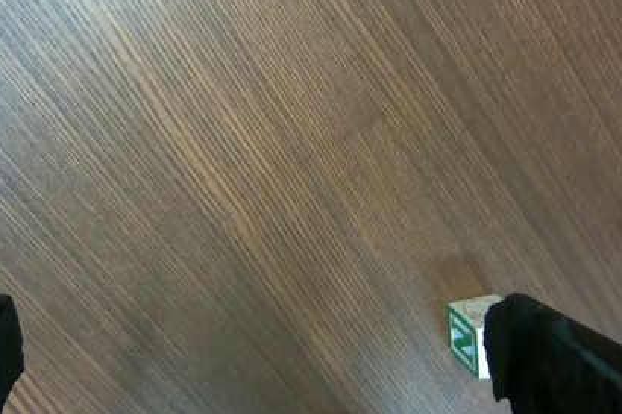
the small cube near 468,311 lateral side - right
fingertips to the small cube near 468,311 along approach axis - 127 millimetres
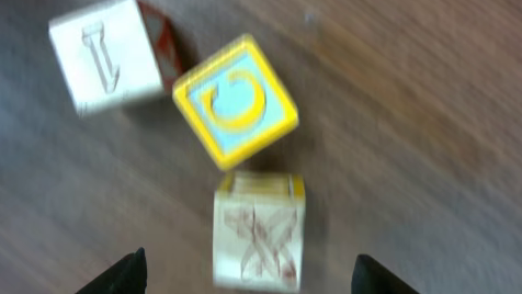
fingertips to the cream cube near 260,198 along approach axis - 21 millimetres
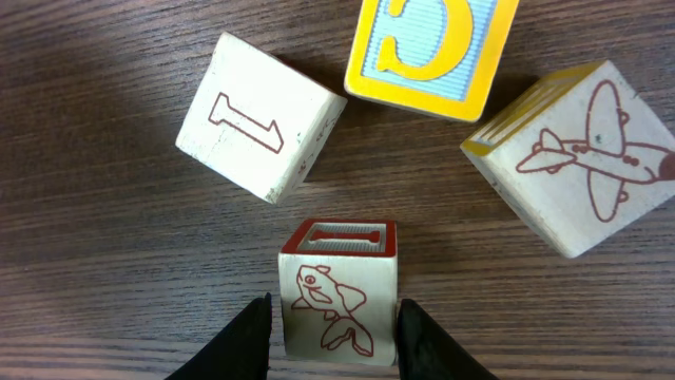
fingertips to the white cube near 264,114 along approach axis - 5 millimetres
